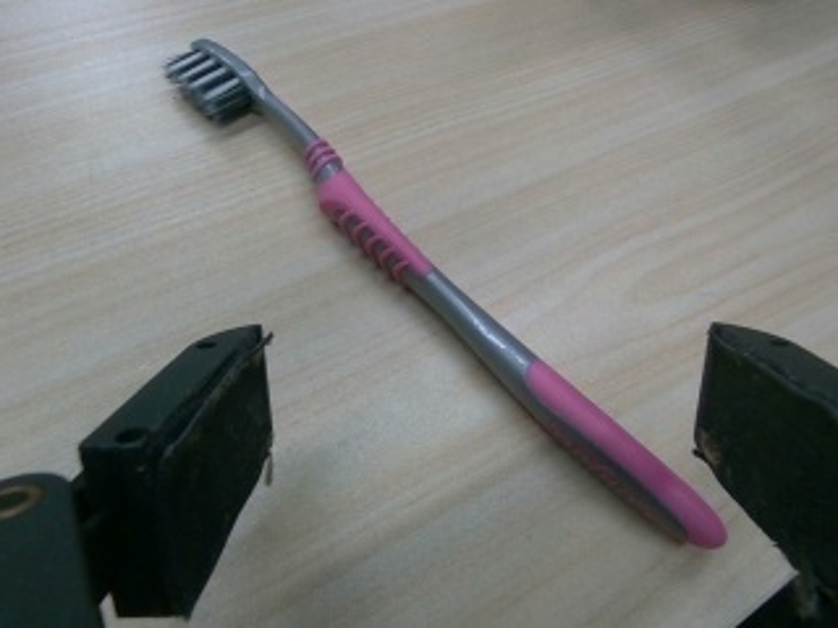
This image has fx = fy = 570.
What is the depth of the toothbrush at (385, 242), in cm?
14.4
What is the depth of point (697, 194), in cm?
16.5
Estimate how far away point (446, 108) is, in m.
0.17
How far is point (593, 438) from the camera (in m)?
0.12
